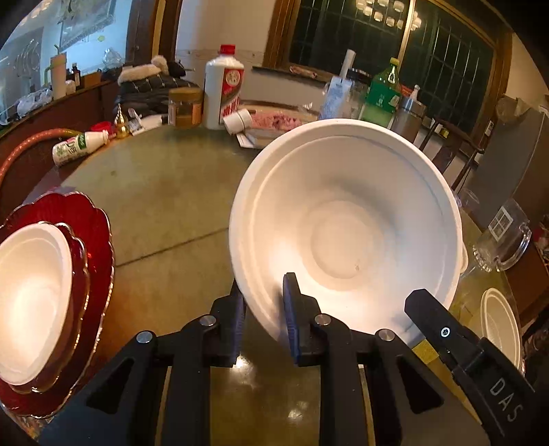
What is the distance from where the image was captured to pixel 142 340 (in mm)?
61

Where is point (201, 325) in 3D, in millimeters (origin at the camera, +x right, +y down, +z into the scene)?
(-24, 38, 73)

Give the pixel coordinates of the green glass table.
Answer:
[164,206]

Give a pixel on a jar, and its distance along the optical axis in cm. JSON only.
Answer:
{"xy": [185, 106], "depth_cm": 34.2}

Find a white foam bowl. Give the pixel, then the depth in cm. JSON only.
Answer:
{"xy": [343, 233], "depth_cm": 15.4}

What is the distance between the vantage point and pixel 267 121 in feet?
1.35

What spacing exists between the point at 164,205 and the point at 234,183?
0.358ft

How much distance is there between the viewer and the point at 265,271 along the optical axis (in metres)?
0.12

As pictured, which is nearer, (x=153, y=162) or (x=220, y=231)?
(x=220, y=231)

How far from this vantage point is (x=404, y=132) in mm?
364

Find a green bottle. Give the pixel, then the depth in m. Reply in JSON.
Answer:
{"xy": [382, 92], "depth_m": 0.479}

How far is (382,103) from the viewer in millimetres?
497

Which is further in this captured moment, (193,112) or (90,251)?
(193,112)

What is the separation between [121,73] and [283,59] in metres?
1.33

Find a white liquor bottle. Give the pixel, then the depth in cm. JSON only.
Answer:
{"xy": [223, 89], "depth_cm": 33.7}

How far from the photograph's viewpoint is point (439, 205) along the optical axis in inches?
4.39

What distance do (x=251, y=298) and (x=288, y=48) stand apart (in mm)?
1767

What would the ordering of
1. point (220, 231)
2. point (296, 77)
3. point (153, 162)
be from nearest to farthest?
point (220, 231), point (153, 162), point (296, 77)

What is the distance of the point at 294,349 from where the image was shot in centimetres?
6.6

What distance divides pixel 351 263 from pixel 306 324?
0.291ft

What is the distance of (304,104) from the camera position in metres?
1.38

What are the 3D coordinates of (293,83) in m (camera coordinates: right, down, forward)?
(0.216, -1.036, 1.286)
